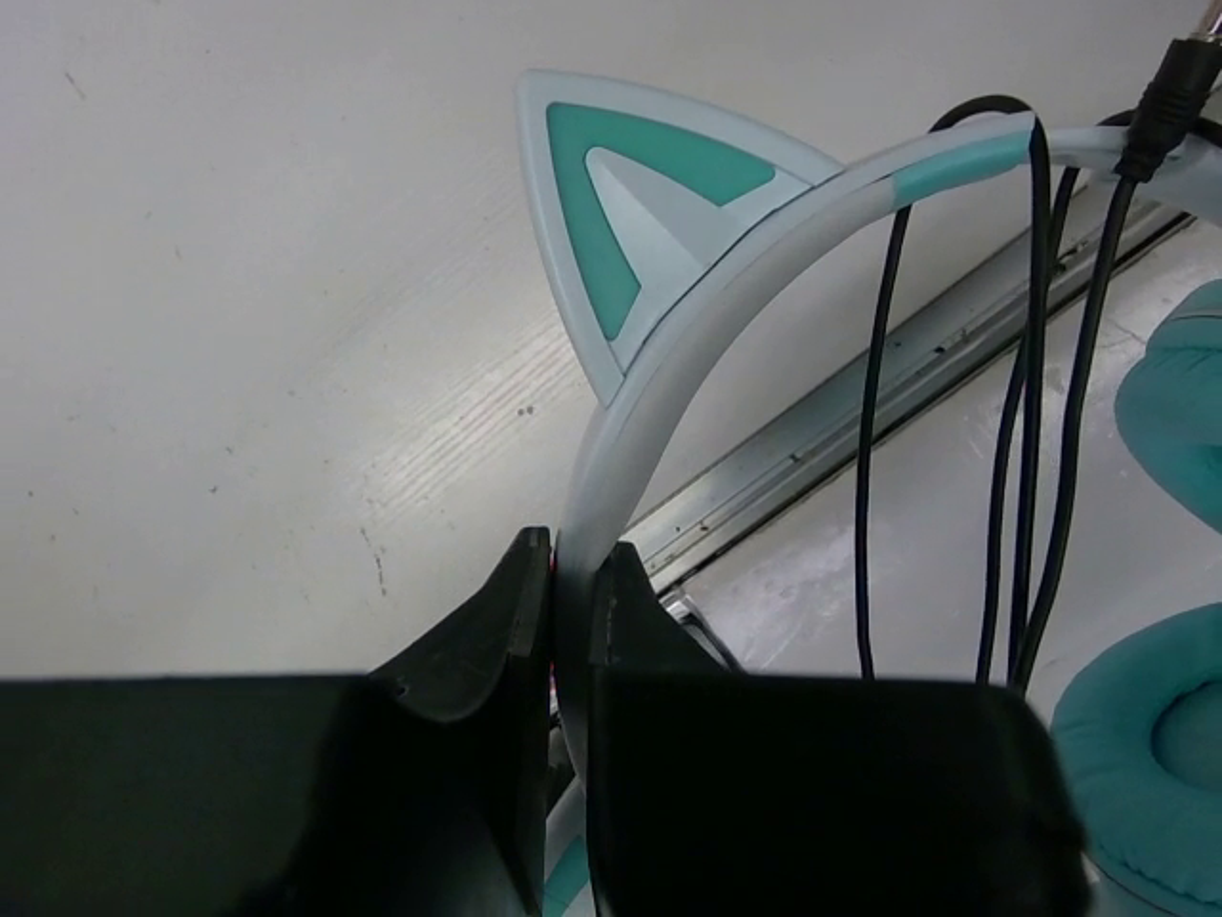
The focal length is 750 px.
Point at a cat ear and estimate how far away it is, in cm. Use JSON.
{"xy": [646, 180], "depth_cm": 11.5}
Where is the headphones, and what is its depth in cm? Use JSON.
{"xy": [676, 211], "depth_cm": 11.6}
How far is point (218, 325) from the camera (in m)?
0.411
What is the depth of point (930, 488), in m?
0.380
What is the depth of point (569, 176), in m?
0.115
